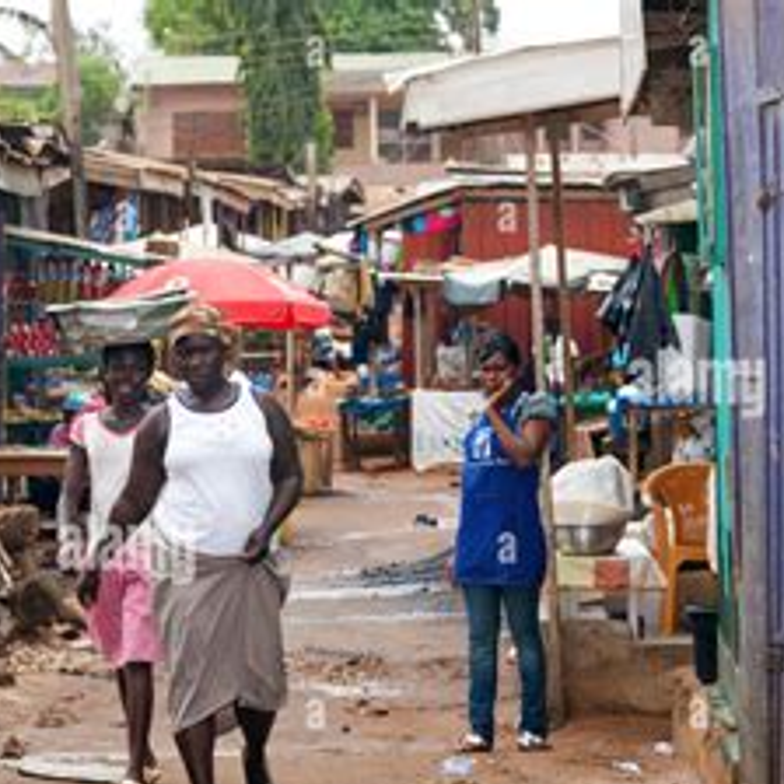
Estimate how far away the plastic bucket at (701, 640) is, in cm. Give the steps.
Edge pixels: (701, 605), (711, 685)
Physical size ≈ 32.2 cm
Apparent size = √((711 - 701)² + (685 - 605)²) = 81 px
Focal length ≈ 2700 px
Depth = focal length × physical size / apparent size = 2700 × 32.2 / 81 = 1073.3 cm
